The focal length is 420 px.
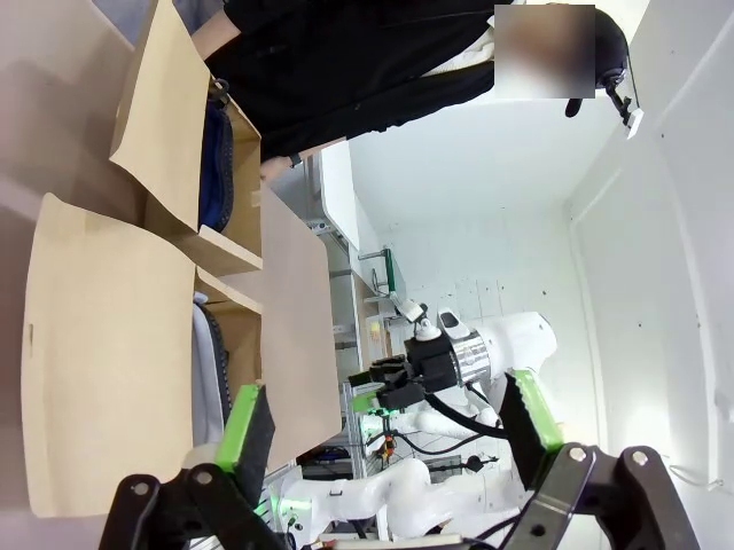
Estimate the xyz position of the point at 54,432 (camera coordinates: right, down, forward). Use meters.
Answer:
(-0.215, 0.104, 0.215)

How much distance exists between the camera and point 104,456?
0.25 meters

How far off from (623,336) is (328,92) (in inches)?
104.71

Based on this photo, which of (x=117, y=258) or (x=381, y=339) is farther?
(x=381, y=339)

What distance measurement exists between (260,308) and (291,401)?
0.35 meters

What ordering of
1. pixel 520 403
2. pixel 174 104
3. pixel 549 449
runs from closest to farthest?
pixel 549 449 < pixel 520 403 < pixel 174 104

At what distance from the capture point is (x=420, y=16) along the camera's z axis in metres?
0.68

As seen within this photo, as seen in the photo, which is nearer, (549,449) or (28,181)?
(549,449)

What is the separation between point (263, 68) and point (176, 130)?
0.45m

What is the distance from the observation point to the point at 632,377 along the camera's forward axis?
235.4cm

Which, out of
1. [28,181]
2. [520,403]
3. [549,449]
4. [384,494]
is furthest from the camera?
[384,494]

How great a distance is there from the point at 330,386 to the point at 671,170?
2.10 m

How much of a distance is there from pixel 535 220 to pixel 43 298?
3674 mm

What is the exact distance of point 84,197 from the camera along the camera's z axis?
1.216 feet

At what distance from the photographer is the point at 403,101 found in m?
0.82

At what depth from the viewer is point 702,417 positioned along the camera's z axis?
1539 mm

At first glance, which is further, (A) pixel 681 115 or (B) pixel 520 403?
(A) pixel 681 115

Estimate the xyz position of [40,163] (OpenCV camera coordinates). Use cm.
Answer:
(-32.1, -11.6, 30.7)

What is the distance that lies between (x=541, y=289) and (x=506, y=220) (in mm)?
682

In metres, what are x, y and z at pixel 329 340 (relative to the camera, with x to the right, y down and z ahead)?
(-0.109, 0.177, 1.215)

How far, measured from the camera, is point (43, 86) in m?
0.30

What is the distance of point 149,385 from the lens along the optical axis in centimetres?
32.7

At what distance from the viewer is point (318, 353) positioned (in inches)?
43.43
